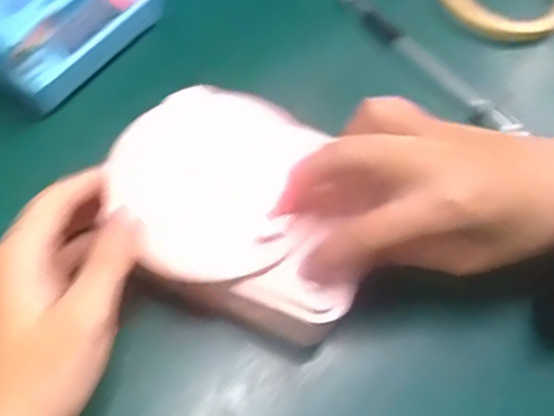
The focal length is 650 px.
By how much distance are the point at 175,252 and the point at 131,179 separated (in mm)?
45

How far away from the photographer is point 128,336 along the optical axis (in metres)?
0.346

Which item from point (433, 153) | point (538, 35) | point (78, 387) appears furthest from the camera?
point (538, 35)

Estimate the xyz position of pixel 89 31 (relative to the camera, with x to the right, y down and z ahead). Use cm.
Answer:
(-11.1, -10.5, 37.2)

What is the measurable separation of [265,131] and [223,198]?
1.74 inches

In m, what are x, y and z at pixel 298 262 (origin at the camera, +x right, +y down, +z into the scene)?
(0.010, 0.025, 0.309)

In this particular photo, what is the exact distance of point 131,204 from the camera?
0.310m

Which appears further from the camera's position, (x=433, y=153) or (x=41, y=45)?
(x=41, y=45)

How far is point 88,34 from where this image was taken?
372 mm

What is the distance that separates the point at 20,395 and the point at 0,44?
0.197 meters

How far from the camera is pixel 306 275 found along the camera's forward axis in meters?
0.308

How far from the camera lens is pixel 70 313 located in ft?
0.886

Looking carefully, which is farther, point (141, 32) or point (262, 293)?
point (141, 32)

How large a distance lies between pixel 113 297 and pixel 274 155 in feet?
0.365

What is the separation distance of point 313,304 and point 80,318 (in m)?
0.105

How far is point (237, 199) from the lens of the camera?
12.71 inches

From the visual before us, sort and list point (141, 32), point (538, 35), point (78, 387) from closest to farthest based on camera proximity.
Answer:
point (78, 387) < point (141, 32) < point (538, 35)

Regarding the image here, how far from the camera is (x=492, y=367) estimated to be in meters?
0.363

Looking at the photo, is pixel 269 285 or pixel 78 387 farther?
pixel 269 285

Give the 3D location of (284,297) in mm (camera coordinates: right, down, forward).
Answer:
(3, 41, 306)

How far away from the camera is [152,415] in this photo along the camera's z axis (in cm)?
34.2

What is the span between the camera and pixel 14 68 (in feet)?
1.151

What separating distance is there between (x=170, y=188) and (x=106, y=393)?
0.114m
